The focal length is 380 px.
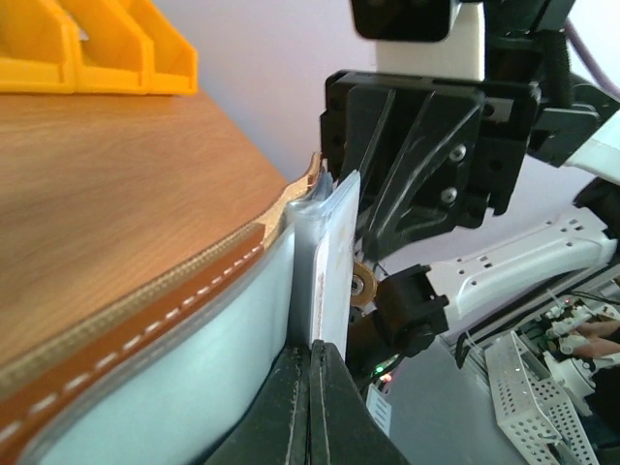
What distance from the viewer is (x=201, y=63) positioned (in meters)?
0.748

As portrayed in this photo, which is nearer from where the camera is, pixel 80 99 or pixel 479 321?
pixel 80 99

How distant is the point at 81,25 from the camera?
0.507 m

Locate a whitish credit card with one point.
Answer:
(337, 252)

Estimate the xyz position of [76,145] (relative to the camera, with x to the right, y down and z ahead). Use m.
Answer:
(-0.247, -0.090, 0.401)

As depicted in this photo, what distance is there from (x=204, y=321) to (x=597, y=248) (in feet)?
1.522

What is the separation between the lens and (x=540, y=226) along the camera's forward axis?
0.438 m

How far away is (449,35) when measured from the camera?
0.520 ft

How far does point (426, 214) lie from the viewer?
17.5 cm

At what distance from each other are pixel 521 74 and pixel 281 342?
9.16 inches

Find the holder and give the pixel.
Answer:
[145,299]

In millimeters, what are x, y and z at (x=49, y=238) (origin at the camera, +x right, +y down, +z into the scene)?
(-214, 8, 313)

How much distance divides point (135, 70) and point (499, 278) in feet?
1.723

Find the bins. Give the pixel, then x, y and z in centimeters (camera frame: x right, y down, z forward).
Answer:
(97, 58), at (-28.7, -23.4, 51.4)

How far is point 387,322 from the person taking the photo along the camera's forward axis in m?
0.449

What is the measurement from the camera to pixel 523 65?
0.227 metres

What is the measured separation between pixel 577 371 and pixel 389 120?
1.362m

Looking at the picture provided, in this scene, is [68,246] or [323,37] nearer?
[68,246]

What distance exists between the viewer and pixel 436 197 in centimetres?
17.4

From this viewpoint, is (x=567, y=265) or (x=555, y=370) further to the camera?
(x=555, y=370)
